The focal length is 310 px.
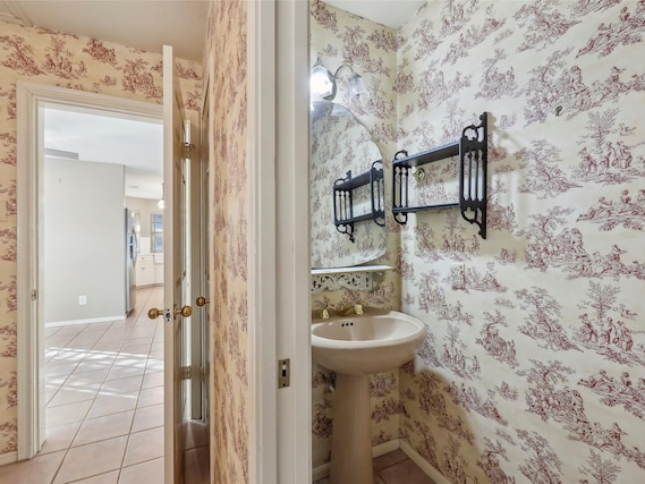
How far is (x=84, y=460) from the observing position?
1.72 m

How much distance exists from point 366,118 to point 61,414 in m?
2.84

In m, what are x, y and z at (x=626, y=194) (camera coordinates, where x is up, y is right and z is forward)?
(0.15, 0.93, 0.99)

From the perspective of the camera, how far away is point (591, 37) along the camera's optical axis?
1.07 meters

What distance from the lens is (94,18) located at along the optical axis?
5.51 feet

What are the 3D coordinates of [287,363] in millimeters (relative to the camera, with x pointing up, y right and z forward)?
(-238, -70, 612)

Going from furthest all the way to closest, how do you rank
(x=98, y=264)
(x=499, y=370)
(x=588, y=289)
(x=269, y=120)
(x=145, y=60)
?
(x=98, y=264)
(x=145, y=60)
(x=499, y=370)
(x=588, y=289)
(x=269, y=120)

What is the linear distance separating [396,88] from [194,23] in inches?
47.8

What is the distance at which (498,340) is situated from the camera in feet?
4.49

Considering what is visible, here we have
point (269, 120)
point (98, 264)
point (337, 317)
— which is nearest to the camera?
point (269, 120)

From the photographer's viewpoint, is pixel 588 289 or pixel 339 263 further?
pixel 339 263

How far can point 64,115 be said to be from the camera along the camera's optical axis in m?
2.95

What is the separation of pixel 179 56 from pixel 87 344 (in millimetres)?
3417

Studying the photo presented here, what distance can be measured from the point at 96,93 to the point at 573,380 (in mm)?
2718

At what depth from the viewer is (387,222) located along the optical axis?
1.85m

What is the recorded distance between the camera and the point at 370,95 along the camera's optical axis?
180cm

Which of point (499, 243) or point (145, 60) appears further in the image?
point (145, 60)

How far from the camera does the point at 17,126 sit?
1668mm

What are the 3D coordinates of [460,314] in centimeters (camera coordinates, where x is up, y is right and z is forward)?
(-35, 67, 154)

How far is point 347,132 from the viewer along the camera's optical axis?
1.73m

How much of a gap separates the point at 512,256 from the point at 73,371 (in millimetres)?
3653

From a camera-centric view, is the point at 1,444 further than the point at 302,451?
Yes

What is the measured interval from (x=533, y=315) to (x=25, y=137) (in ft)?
8.67
